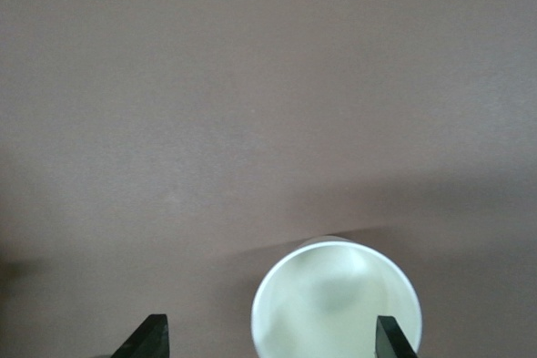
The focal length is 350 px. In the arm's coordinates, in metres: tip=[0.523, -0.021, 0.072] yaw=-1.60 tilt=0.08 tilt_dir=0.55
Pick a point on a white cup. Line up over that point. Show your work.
White cup: at (302, 347)
Where the gripper would land: (278, 310)
Error right in the picture ~ 0.013 m
Error up in the picture ~ -0.021 m
Picture right, in the arm's axes = (cos(yaw), sin(yaw)) = (cos(-1.60), sin(-1.60)) = (-0.029, -1.000)
Picture up, in the arm's axes = (-sin(yaw), cos(yaw)) = (1.000, -0.029)
Move = error right * picture right + error up * picture up = 0.013 * (-0.029, -1.000) + (-0.021) * (1.000, -0.029) = (-0.021, -0.012) m
New position = tip + move = (0.523, -0.021) + (-0.021, -0.012) = (0.502, -0.033) m
Distance to move = sqrt((-0.021)**2 + (-0.012)**2) = 0.024 m
Lined up before moving (within 0.02 m)? 0.024 >= 0.02, so no
